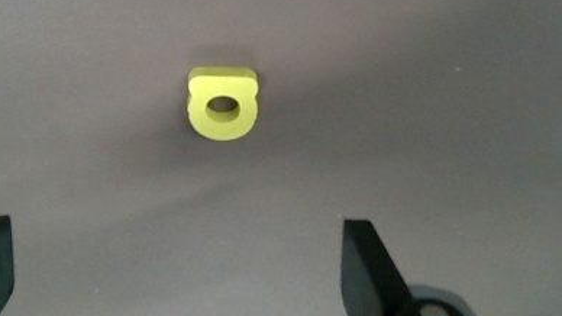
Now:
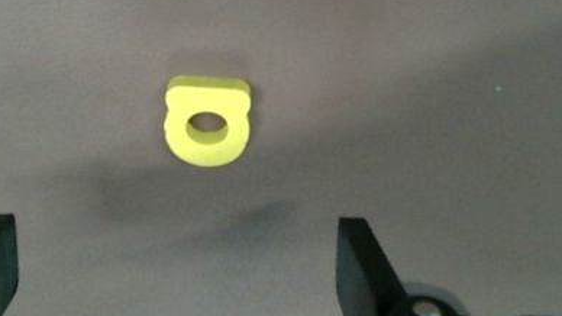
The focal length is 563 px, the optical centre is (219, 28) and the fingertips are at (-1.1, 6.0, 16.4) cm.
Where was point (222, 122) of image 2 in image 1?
[235, 104]
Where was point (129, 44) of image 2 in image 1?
[156, 42]
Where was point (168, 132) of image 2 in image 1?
[191, 114]
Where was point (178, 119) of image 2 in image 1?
[199, 103]
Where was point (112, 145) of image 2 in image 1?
[143, 126]
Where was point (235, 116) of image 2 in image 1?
[245, 99]
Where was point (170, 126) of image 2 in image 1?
[192, 109]
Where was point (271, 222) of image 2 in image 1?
[277, 182]
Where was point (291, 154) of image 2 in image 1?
[294, 126]
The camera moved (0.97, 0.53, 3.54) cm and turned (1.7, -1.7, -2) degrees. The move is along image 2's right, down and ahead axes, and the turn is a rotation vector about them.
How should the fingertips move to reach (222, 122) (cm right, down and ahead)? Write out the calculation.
Same point in image 1: (235, 104)
Lens distortion: small
With the camera's turn undone = (235, 104) rotated by (-1.7, 1.7, 2) degrees = (249, 122)
Parallax in x = 249 − 222 = 27 px
Pixels from centre = 249 − 219 = 30 px
Depth = (focal length × move right − pixels from centre × move ahead) ÷ parallax = (563 × 0.97 − 30 × 3.54) ÷ 27 = (546.11 − 106.2) ÷ 27 = 439.91 ÷ 27 = 16.3 cm
Right of the camera = (x − centre x) × depth ÷ focal length = (222 − 219) × 16.3 ÷ 563 = 0.1 cm
Down from the camera = (y − centre y) × depth ÷ focal length = (122 − 28) × 16.3 ÷ 563 = 2.7 cm
Offset = (right, down, depth) − fingertips = (0.1, 2.7, 16.3) − (-1.1, 6.0, 16.4) = (1.2, -3.3, -0.1) cm
Between the fingers? no
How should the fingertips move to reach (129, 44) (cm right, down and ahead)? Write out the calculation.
Same point in image 1: (156, 42)
Lens distortion: small
With the camera's turn undone = (156, 42) rotated by (-1.7, 1.7, 2) degrees = (172, 57)
Parallax in x = 172 − 129 = 43 px
Pixels from centre = 172 − 219 = -47 px
Depth = (focal length × move right − pixels from centre × move ahead) ÷ parallax = (563 × 0.97 − (-47) × 3.54) ÷ 43 = (546.11 − (-166.38)) ÷ 43 = 712.49 ÷ 43 = 16.6 cm
Right of the camera = (x − centre x) × depth ÷ focal length = (129 − 219) × 16.6 ÷ 563 = -2.7 cm
Down from the camera = (y − centre y) × depth ÷ focal length = (44 − 28) × 16.6 ÷ 563 = 0.5 cm
Offset = (right, down, depth) − fingertips = (-2.7, 0.5, 16.6) − (-1.1, 6.0, 16.4) = (-1.6, -5.5, 0.2) cm
Between the fingers? no
